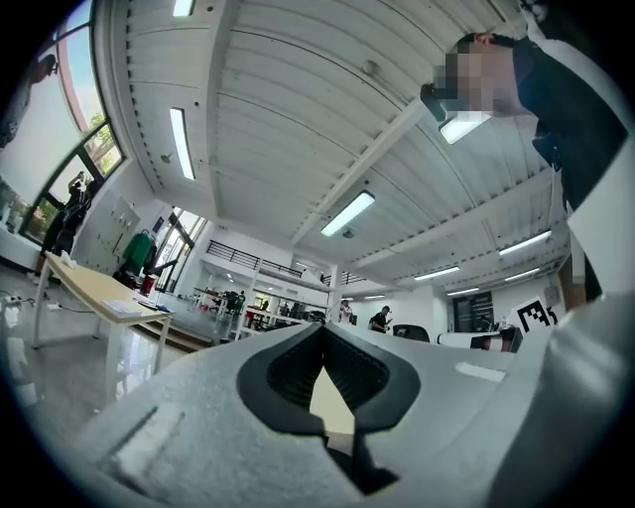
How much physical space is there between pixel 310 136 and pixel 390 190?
1285mm

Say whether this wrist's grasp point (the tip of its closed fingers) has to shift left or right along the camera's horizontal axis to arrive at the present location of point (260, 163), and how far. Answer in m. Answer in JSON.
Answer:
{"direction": "left", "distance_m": 0.838}

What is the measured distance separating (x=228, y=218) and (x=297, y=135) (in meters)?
2.559

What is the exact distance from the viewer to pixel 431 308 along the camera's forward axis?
353.4 centimetres

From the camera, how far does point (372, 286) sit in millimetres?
4722

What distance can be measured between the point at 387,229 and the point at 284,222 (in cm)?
211.1

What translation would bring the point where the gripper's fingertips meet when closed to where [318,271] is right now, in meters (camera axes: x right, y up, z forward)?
(-0.008, -0.715, 4.778)

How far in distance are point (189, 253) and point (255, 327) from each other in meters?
3.713

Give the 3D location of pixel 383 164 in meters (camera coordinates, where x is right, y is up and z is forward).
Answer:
(0.784, 1.023, 1.596)

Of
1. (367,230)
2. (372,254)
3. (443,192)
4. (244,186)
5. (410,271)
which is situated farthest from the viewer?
(410,271)

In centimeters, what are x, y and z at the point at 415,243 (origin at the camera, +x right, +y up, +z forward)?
(188.2, 8.9, 263.0)

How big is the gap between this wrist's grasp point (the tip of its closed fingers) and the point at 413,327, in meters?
1.189

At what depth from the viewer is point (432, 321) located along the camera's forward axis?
3342 millimetres

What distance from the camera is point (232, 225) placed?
315.3cm

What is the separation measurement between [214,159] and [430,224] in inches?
146.44

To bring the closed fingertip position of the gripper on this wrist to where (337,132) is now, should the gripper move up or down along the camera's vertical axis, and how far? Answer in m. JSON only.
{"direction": "up", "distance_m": 1.301}

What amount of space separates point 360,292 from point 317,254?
2215 mm

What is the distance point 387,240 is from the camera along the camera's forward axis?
302.6cm

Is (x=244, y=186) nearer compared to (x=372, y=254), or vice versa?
(x=244, y=186)

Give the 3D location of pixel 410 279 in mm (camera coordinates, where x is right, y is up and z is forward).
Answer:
(2867, -982, 4221)

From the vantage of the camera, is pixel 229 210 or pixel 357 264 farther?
pixel 357 264

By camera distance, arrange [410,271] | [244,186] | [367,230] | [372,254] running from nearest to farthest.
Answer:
[244,186] → [367,230] → [372,254] → [410,271]

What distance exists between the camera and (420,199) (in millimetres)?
1919

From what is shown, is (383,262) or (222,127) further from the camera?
(383,262)

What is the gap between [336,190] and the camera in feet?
6.329

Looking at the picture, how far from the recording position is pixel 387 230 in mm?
2730

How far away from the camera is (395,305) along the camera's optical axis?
4551 millimetres
